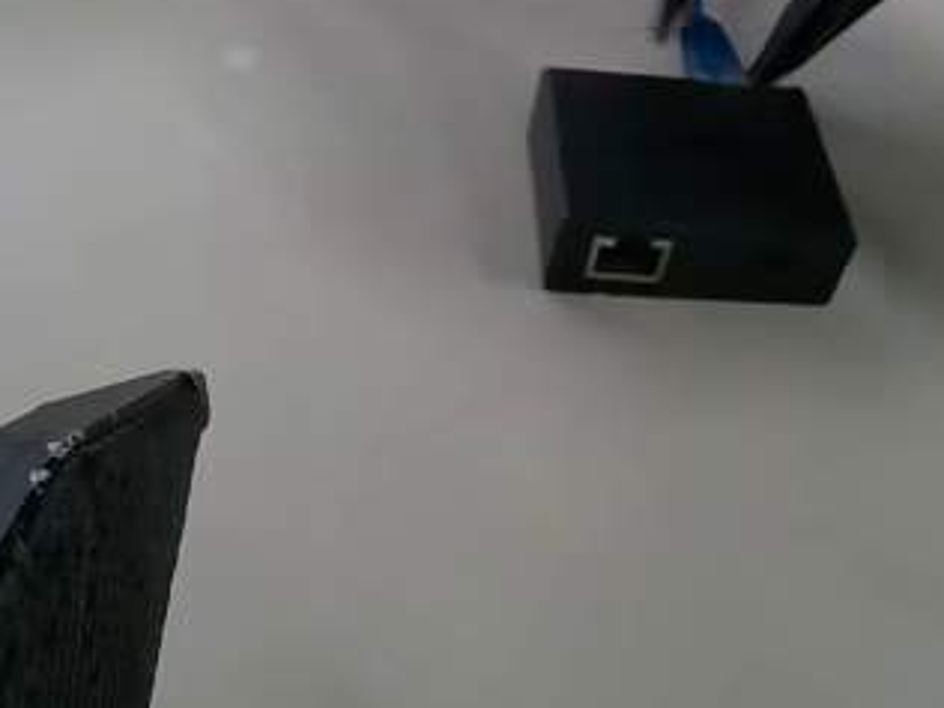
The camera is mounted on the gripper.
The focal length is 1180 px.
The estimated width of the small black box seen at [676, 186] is 2.2 inches.
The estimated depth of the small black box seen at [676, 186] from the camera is 8.1 inches.
